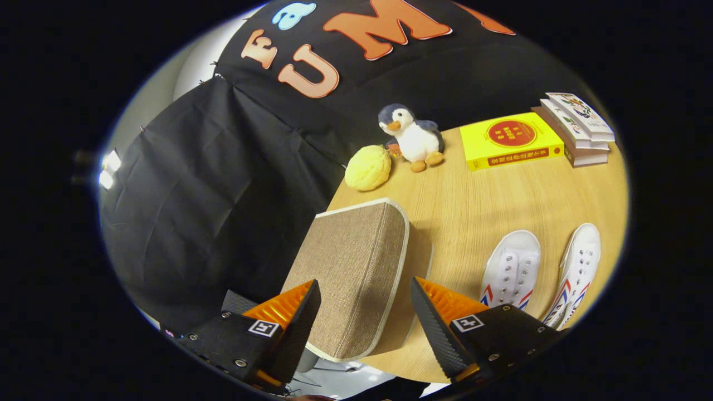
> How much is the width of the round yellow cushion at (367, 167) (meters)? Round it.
It's about 0.14 m across.
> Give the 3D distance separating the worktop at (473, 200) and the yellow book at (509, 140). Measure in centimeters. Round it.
roughly 20 cm
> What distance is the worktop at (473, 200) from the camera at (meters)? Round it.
It's about 0.34 m away.
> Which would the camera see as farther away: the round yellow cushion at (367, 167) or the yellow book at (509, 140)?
Looks like the round yellow cushion.
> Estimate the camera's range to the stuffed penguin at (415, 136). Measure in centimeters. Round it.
Roughly 45 cm from the viewpoint.
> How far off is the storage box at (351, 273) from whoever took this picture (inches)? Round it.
About 8 in from the camera.
